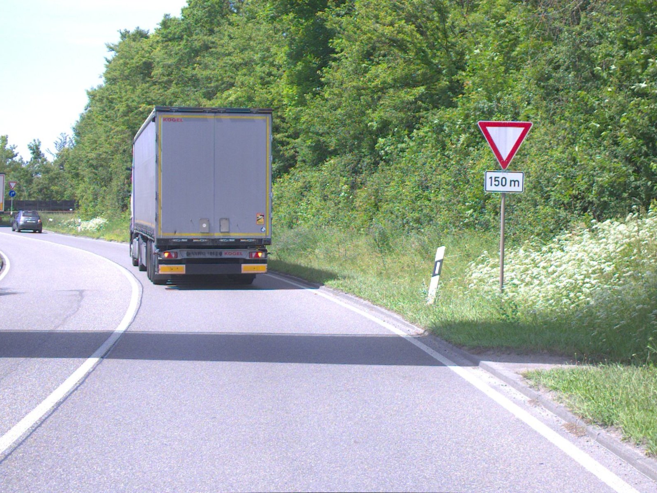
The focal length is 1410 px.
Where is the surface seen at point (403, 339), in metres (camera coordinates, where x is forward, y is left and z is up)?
(17.90, -0.95, -1.18)

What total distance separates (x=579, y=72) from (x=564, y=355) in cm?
1553

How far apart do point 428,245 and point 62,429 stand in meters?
22.6

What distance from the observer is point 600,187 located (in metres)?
25.1

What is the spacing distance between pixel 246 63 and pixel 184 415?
5644 cm

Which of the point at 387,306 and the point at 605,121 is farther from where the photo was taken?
the point at 605,121

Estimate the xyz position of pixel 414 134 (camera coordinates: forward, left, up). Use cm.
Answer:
(4665, -286, 369)

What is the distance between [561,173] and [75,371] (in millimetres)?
14331

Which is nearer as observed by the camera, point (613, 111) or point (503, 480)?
point (503, 480)

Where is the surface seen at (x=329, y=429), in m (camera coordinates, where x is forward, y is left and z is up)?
(10.31, -0.01, -1.33)

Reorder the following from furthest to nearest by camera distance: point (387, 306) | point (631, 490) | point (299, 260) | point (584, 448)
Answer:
point (299, 260) → point (387, 306) → point (584, 448) → point (631, 490)

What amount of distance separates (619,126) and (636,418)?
1640 centimetres

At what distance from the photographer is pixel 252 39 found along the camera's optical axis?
65.2m

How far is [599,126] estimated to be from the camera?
25.8 m

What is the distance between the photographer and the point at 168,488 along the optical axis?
8.01 meters

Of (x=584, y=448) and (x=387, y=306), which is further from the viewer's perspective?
(x=387, y=306)

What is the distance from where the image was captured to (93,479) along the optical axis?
8.41 m

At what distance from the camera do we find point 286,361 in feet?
50.4

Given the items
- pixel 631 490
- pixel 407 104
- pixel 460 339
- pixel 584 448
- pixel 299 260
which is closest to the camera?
pixel 631 490

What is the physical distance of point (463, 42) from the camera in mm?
40098

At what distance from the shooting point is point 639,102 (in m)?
24.2

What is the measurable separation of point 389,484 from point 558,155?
67.0ft

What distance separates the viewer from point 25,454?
371 inches
